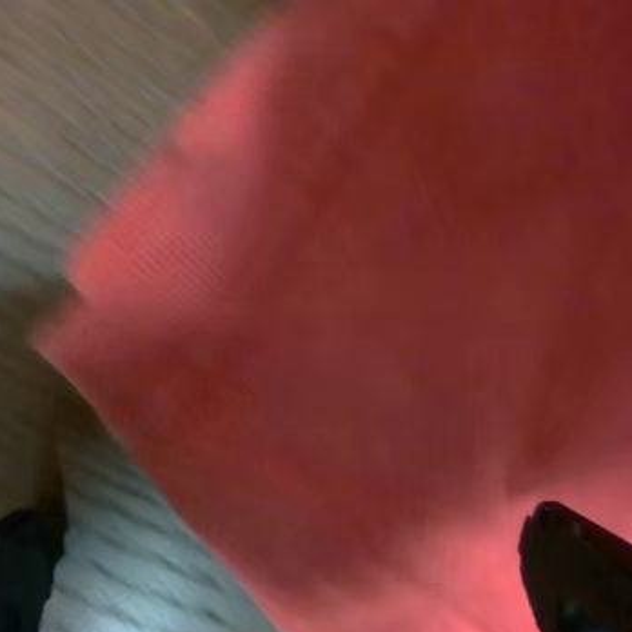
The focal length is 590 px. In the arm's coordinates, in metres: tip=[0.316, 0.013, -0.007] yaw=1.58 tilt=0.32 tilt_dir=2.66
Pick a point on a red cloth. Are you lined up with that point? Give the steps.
Red cloth: at (471, 264)
Where the gripper would land: (275, 512)
Offset right in the picture ≈ 0.032 m
Offset up in the picture ≈ 0.044 m
Picture right, in the arm's axes = (cos(yaw), sin(yaw)) = (cos(1.58), sin(1.58)) = (-0.009, 1.000)
Picture up, in the arm's axes = (-sin(yaw), cos(yaw)) = (-1.000, -0.009)
Move = offset right * picture right + offset up * picture up = 0.032 * (-0.009, 1.000) + 0.044 * (-1.000, -0.009) = (-0.044, 0.032) m
New position = tip + move = (0.316, 0.013) + (-0.044, 0.032) = (0.272, 0.045) m
Length of the move = sqrt((-0.044)^2 + 0.032^2) = 0.054 m
Lined up (within 0.02 m)? 0.054 >= 0.02, so no
